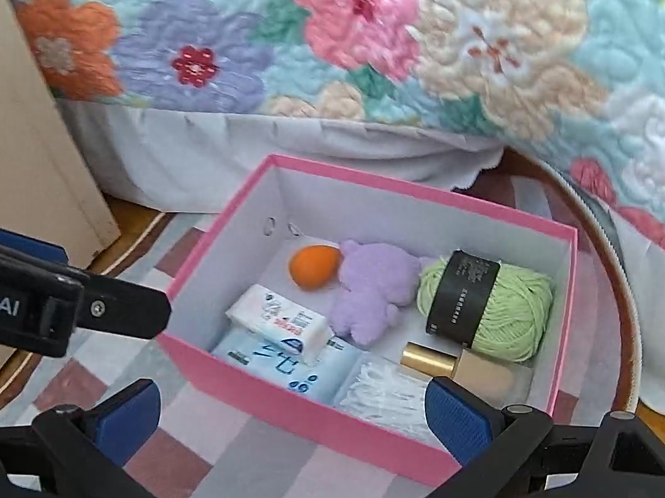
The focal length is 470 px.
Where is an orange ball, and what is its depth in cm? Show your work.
Pixel: (313, 264)
Edge pixels: (295, 283), (332, 246)
Apparent size = sqrt((332 - 295)**2 + (283 - 246)**2) = 52 px
True size ~ 5.0 cm
Depth = focal length * true size / apparent size = 470 * 5.0 / 52 = 45.2 cm
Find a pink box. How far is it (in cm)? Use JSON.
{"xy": [295, 202], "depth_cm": 46.2}
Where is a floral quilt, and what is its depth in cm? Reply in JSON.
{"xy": [592, 6], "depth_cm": 19.0}
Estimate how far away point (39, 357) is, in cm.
45.4
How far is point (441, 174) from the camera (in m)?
0.454
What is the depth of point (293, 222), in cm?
48.9
